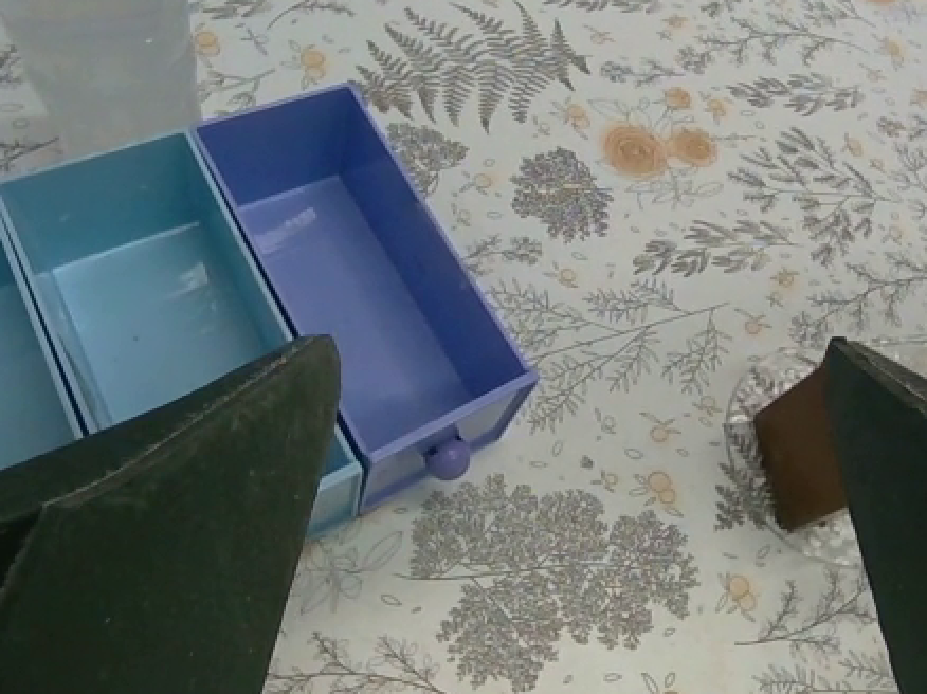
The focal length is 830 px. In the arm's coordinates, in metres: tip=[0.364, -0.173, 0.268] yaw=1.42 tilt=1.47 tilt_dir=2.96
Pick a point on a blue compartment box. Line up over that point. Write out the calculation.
Blue compartment box: at (362, 271)
Going straight down, the gripper lands at: (414, 615)
Error right in the image: about -0.046 m
Error up in the image: about 0.154 m
Image right, in the arm's axes = (cos(yaw), sin(yaw)) = (cos(1.42), sin(1.42)) = (0.150, 0.989)
Image up, in the arm's axes = (-sin(yaw), cos(yaw)) = (-0.989, 0.150)
Move = error right * image right + error up * image up = -0.046 * (0.150, 0.989) + 0.154 * (-0.989, 0.150) = (-0.159, -0.022) m
Target = tip + move = (0.364, -0.173) + (-0.159, -0.022) = (0.205, -0.195) m
Distance to move = sqrt((-0.159)^2 + (-0.022)^2) = 0.161 m
Lined up to begin with (within 0.02 m)? 0.161 >= 0.02, so no
